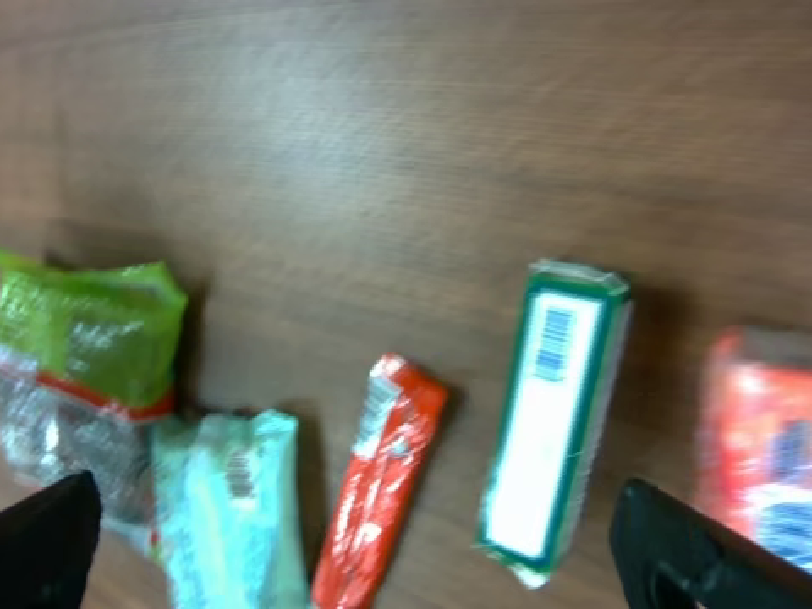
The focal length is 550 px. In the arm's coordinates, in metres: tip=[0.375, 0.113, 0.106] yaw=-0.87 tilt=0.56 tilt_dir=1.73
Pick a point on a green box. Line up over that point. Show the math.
Green box: pixel (576, 305)
Where the gripper would land: (510, 357)
Error right in the image ≈ 0.024 m
Error up in the image ≈ 0.025 m
Image right, in the arm's axes = (cos(yaw), sin(yaw)) = (cos(-0.87), sin(-0.87)) = (0.645, -0.764)
Image up, in the arm's axes = (-sin(yaw), cos(yaw)) = (0.764, 0.645)
Move = error right × image right + error up × image up = 0.024 × (0.645, -0.764) + 0.025 × (0.764, 0.645) = (0.035, -0.002) m
Target = tip + move = (0.375, 0.113) + (0.035, -0.002) = (0.410, 0.111) m
Distance to move = √(0.035² + (-0.002)²) = 0.035 m
Already lined up (within 0.02 m)? 0.035 ≥ 0.02, so no
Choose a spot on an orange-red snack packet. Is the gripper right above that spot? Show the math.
Orange-red snack packet: pixel (406, 396)
Where the gripper would land: (510, 357)
Error right in the image ≈ -0.037 m
Error up in the image ≈ -0.019 m
Image right, in the arm's axes = (cos(yaw), sin(yaw)) = (cos(-0.87), sin(-0.87)) = (0.645, -0.764)
Image up, in the arm's axes = (-sin(yaw), cos(yaw)) = (0.764, 0.645)
Move = error right × image right + error up × image up = -0.037 × (0.645, -0.764) + (-0.019) × (0.764, 0.645) = (-0.038, 0.016) m
Target = tip + move = (0.375, 0.113) + (-0.038, 0.016) = (0.337, 0.129) m
Distance to move = √((-0.038)² + 0.016²) = 0.041 m
Lined up (within 0.02 m)? 0.041 ≥ 0.02, so no
